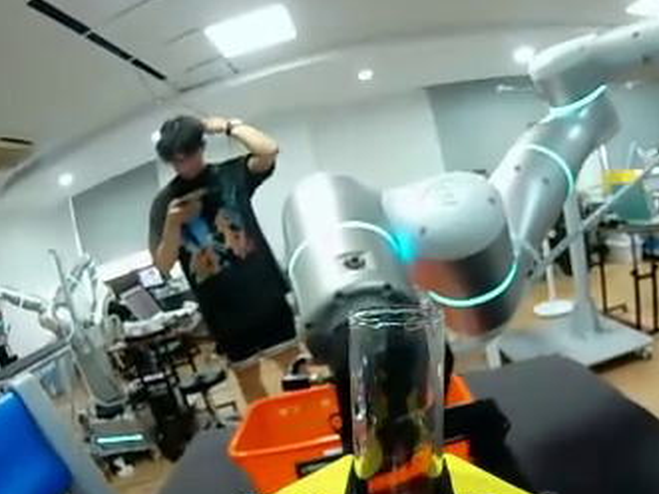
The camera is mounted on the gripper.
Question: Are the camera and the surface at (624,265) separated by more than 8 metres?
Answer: No

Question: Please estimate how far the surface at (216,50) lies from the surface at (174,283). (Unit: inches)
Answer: Approximately 125.8 inches.

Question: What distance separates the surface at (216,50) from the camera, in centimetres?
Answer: About 305.7 centimetres.

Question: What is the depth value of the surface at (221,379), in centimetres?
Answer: The depth is 241.7 centimetres.

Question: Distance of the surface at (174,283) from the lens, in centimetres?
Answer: Its depth is about 528.4 centimetres.

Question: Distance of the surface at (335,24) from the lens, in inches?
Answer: Around 123.1 inches.

